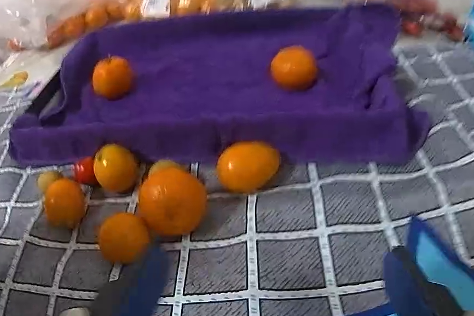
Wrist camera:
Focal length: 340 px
Is the breadth of the bigger orange near (173, 199) smaller than 6cm? Yes or no? Yes.
Which of these is closer to the viewer: the bigger orange near (173, 199) or the purple towel near (203, 92)? Tell me briefly. That would be the bigger orange.
